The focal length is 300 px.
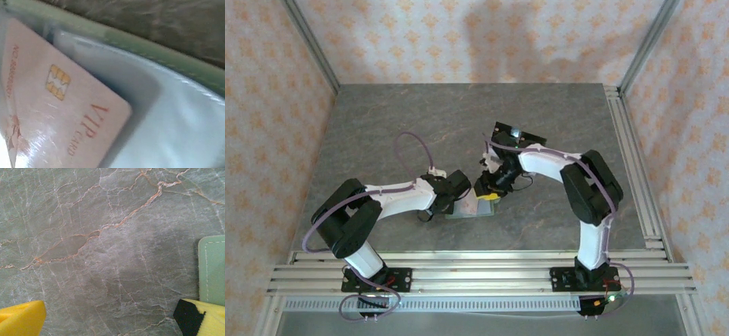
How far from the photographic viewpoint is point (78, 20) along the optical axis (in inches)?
3.93

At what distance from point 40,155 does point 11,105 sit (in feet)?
0.084

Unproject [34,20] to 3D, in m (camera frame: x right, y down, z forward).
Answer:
(-0.029, -0.024, 0.110)

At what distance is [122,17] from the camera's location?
3.63 inches

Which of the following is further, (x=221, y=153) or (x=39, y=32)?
(x=39, y=32)

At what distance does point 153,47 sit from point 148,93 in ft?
0.045

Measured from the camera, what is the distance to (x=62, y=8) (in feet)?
0.337

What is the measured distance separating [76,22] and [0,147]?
0.083 metres

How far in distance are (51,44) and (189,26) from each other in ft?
0.155

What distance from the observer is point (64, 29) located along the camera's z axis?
10.4cm

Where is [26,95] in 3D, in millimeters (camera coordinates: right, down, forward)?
(-35, 5, 118)

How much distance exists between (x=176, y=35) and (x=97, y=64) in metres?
0.026

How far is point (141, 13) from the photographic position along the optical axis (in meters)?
0.089

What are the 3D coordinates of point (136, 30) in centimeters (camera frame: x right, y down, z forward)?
(0.7, -1.6, 9.2)

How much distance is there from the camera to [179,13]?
83 millimetres

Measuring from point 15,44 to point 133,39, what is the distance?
49 millimetres

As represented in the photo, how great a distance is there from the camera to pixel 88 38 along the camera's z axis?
0.100 m

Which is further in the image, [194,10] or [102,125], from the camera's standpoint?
[102,125]

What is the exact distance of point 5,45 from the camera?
11.7 centimetres

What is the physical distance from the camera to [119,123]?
0.098 m

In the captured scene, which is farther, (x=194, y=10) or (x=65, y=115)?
(x=65, y=115)
